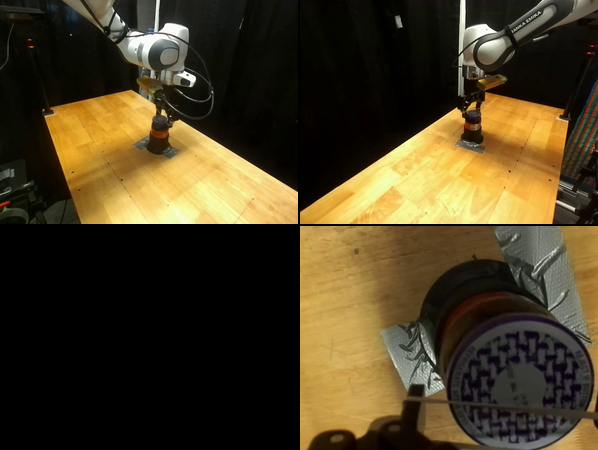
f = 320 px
ok so the purple-and-white lid at (519, 380) and the surface at (439, 387), which one is further away from the camera in this shot
Format: JSON
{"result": "surface at (439, 387)"}
How far from the camera would you say the surface at (541, 395) is? (in centimeters) Format: JSON
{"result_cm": 14.5}
depth from camera for the surface at (561, 275)
(in centimeters) Format: JSON
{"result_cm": 26.0}
